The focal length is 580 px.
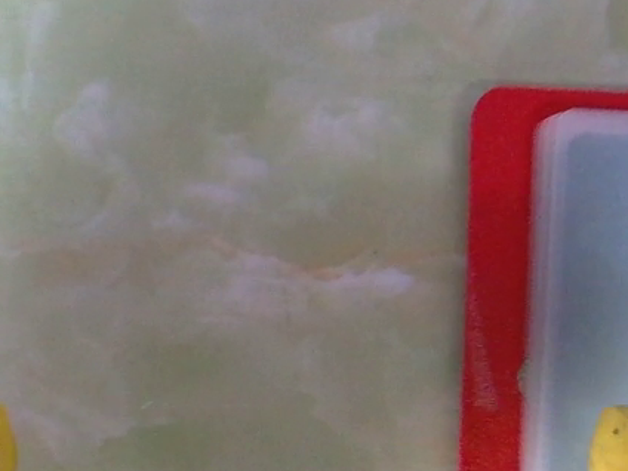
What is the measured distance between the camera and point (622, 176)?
0.364 feet

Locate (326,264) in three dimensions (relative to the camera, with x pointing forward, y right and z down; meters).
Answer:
(0.112, 0.002, 0.006)

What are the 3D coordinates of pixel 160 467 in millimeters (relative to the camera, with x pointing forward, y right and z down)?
(111, -29, 44)

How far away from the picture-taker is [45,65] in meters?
0.113

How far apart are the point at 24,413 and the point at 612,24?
0.452ft

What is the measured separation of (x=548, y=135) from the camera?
0.111 metres

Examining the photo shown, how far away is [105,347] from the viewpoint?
111 mm

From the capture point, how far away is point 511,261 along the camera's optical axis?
0.364 feet

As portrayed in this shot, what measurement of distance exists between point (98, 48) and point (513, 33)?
3.24 inches

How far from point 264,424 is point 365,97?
0.216 ft

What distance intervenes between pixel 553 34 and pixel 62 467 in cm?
12.7

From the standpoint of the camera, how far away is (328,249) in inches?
4.43

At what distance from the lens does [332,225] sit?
0.370ft

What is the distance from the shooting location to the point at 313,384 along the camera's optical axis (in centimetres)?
11.2

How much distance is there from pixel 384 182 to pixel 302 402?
4.5 centimetres

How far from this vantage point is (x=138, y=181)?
112 mm

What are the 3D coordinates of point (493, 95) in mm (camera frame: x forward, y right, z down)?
(112, 35, -27)

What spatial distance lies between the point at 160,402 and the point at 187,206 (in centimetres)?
3.8
